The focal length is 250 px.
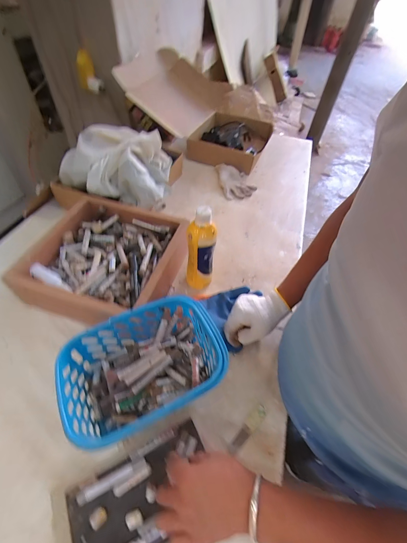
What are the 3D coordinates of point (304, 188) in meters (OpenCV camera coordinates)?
(0.363, -0.300, 0.906)

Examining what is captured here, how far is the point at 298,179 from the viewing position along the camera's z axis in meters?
0.954

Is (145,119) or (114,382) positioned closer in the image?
(114,382)

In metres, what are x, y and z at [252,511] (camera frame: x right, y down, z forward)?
(0.056, 0.274, 0.287)

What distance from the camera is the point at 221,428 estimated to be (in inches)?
17.21

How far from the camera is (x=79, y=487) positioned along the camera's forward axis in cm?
37.4

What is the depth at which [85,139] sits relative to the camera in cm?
69.4

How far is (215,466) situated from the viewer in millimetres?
323

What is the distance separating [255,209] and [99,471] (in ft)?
2.445

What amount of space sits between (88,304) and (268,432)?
1.305 ft

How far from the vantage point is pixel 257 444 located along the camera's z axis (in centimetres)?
42.3

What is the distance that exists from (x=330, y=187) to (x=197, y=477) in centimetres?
253.9

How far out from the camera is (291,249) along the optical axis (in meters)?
0.719

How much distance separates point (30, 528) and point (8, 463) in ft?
0.320

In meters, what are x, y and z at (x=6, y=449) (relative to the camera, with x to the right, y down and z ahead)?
(-0.319, 0.289, 0.407)

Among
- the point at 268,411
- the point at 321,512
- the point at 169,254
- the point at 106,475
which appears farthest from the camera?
the point at 169,254

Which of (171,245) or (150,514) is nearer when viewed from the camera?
(150,514)

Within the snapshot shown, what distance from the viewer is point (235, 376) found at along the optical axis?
49.6 cm

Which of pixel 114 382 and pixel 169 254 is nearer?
pixel 114 382

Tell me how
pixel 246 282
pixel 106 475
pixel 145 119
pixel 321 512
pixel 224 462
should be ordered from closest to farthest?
1. pixel 321 512
2. pixel 224 462
3. pixel 106 475
4. pixel 246 282
5. pixel 145 119

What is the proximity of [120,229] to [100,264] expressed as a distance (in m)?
0.134

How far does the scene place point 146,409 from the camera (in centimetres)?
43.2

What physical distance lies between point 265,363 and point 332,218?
1.038 ft
